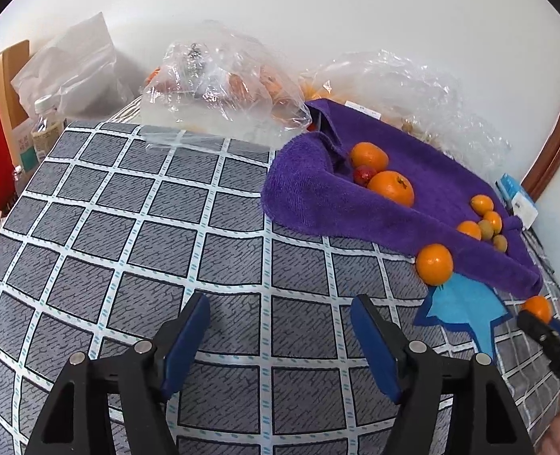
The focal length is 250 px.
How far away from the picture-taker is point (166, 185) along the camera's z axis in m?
0.164

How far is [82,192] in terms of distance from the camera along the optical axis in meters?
0.136

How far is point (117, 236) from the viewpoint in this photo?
127 millimetres

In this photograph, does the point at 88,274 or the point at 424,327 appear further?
the point at 424,327

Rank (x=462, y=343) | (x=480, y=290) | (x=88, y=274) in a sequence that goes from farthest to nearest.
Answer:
(x=480, y=290)
(x=462, y=343)
(x=88, y=274)

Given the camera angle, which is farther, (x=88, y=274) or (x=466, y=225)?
(x=466, y=225)

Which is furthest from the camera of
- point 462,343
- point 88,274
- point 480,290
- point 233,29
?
point 233,29

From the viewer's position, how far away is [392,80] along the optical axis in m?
0.334

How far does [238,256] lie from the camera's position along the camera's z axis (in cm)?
14.2

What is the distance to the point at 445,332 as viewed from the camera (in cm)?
13.6

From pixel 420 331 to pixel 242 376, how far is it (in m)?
0.119

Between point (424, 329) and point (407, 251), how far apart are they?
0.208 ft

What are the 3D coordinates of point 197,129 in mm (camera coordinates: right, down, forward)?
(-78, -93, 211)

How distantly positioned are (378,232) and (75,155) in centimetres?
25.4

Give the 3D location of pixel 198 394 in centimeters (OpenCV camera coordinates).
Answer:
(-3.6, 7.4, 8.6)

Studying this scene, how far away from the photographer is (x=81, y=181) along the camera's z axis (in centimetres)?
14.1

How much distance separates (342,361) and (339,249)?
78 millimetres

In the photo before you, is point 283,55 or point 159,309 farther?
point 283,55

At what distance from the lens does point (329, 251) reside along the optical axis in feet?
0.539

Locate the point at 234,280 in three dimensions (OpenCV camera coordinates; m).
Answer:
(-0.025, 0.029, 0.131)

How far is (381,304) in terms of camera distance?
0.144 meters

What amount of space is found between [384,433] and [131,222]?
192 millimetres

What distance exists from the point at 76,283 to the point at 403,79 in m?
0.484
